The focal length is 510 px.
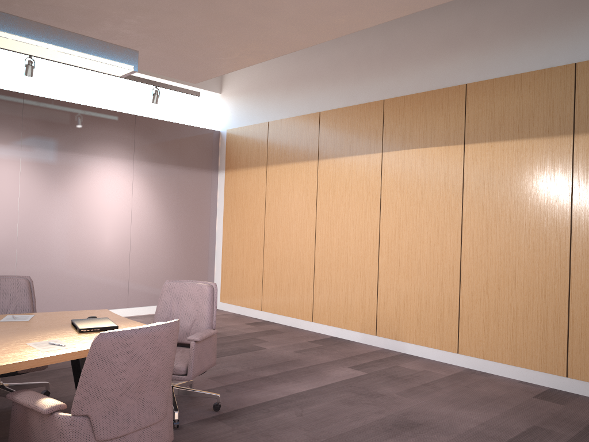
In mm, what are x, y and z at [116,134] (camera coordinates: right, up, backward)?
(-2619, 1265, -7503)

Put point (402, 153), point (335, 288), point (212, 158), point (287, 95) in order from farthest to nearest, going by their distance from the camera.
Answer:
point (212, 158) → point (287, 95) → point (335, 288) → point (402, 153)

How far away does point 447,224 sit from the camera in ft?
18.4

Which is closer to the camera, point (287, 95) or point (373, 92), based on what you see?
point (373, 92)

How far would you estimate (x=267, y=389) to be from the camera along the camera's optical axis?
4.43 metres

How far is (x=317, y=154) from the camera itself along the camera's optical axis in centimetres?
709

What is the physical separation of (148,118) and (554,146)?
18.6ft

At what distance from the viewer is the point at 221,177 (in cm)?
870

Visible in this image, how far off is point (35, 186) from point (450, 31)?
5.52 metres

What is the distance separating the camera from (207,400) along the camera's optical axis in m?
4.10

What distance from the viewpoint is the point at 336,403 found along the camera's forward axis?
13.6 ft

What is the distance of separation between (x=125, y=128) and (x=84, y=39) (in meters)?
4.68

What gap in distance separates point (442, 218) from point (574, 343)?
178 cm

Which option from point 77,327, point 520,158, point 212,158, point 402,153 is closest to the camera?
point 77,327

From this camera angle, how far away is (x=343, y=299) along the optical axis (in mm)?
6658

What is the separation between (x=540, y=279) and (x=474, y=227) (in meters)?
0.85

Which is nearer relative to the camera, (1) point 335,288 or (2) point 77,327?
(2) point 77,327

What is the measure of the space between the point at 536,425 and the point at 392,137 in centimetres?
352

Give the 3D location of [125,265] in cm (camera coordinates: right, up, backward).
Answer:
(-253, -66, -763)

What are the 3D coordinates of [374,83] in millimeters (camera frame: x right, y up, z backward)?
(1004, 1736, -6428)

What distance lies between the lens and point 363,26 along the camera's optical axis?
420cm

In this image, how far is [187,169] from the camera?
27.4 ft

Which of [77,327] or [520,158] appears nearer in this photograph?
[77,327]
